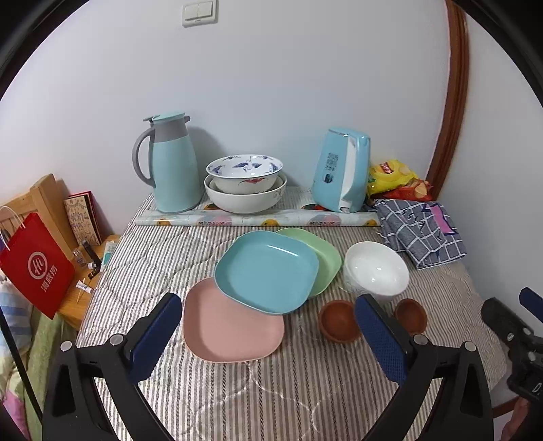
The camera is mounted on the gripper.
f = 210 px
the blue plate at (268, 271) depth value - 33 cm.
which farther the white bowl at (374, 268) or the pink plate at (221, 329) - The white bowl.
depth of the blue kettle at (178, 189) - 45 cm.
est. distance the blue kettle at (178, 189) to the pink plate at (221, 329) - 34 cm.
